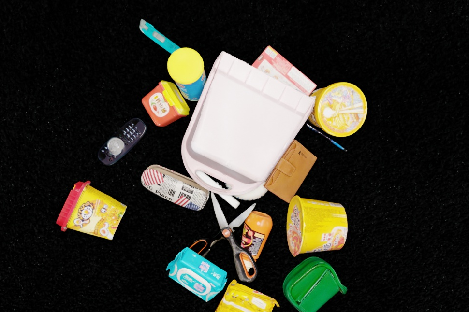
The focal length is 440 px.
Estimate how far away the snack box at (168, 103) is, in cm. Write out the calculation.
Edge pixels: (159, 81), (181, 118)
Physical size ≈ 9.8 cm
Size in the image = sqrt((181 - 159)^2 + (118 - 81)^2) = 43 px
Distance = focal length * physical size / size in the image = 440 * 9.8 / 43 = 100.3 cm
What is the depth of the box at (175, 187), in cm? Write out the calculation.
Edge pixels: (142, 172), (207, 201)
Physical size ≈ 16.5 cm
Size in the image = sqrt((207 - 142)^2 + (201 - 172)^2) = 71 px
Distance = focal length * physical size / size in the image = 440 * 16.5 / 71 = 102.3 cm
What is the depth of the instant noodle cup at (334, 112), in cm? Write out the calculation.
Edge pixels: (308, 117), (366, 117)
Physical size ≈ 13.2 cm
Size in the image = 366 - 308 = 58 px
Distance = focal length * physical size / size in the image = 440 * 13.2 / 58 = 100.1 cm
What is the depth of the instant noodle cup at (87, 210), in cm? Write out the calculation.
Edge pixels: (65, 201), (118, 226)
Physical size ≈ 13.3 cm
Size in the image = sqrt((118 - 65)^2 + (226 - 201)^2) = 59 px
Distance = focal length * physical size / size in the image = 440 * 13.3 / 59 = 99.2 cm
